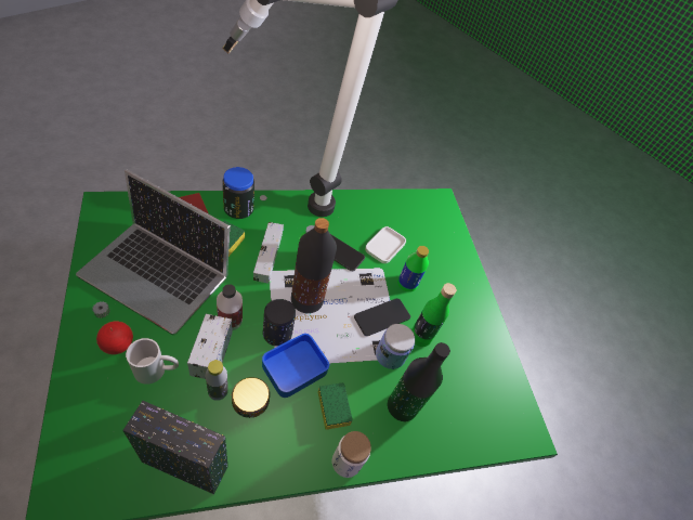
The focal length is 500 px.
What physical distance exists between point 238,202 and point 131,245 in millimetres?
303

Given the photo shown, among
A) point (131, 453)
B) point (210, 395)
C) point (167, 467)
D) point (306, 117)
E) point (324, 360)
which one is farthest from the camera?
point (306, 117)

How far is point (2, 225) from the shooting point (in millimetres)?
2016

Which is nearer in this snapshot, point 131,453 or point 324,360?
point 131,453

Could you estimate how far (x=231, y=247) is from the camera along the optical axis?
1.343 metres

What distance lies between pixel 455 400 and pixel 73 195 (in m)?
1.849

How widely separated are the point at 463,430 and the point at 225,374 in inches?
22.51

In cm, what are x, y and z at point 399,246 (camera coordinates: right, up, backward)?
(15.6, 4.0, -147.9)

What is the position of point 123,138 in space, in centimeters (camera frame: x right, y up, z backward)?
(-108.6, 59.4, -242.1)

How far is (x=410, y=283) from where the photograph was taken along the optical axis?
135.5 cm

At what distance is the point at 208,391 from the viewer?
43.37 inches

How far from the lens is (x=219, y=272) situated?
1.306m

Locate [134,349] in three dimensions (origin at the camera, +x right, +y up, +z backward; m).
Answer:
(-0.466, -0.197, -1.092)

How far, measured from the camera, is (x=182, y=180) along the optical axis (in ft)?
7.617

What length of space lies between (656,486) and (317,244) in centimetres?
164.9

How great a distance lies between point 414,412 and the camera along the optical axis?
111.6 centimetres

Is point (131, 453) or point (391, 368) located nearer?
point (131, 453)

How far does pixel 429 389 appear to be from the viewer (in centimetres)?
101.5

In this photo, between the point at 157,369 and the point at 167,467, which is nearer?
the point at 167,467

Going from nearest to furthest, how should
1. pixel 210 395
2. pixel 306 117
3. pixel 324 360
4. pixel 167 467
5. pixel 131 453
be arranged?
pixel 167 467, pixel 131 453, pixel 210 395, pixel 324 360, pixel 306 117

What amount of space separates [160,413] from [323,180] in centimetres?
75.8

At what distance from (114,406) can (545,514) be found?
1444mm

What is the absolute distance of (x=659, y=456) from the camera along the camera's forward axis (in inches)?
74.52
